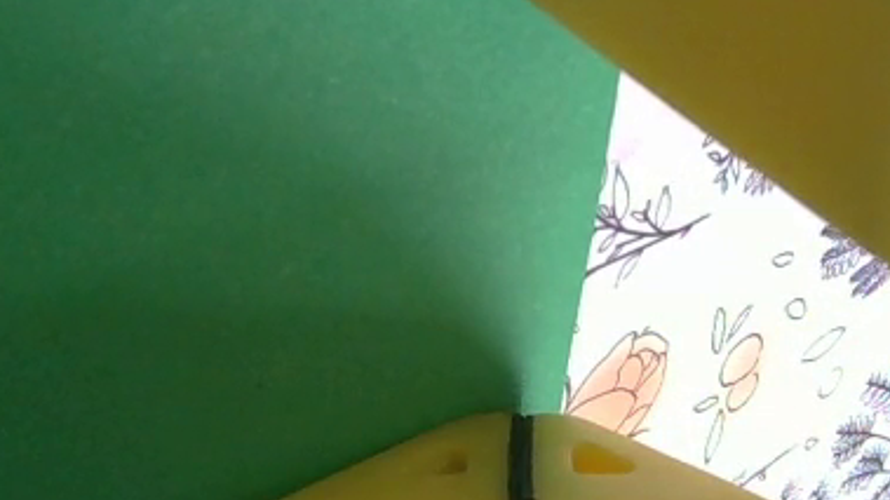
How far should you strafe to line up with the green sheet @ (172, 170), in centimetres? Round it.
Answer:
left 2 cm
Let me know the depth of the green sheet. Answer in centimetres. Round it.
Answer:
approximately 6 cm
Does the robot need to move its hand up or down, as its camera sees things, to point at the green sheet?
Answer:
up
